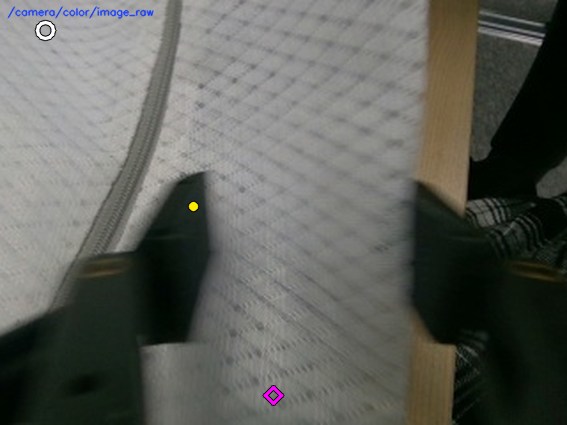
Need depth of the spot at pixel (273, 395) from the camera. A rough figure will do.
About 0.11 meters
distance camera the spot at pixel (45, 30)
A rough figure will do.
About 0.16 meters
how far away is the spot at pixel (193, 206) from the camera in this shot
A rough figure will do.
About 0.09 meters
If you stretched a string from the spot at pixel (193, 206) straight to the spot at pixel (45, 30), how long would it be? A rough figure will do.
About 0.13 meters
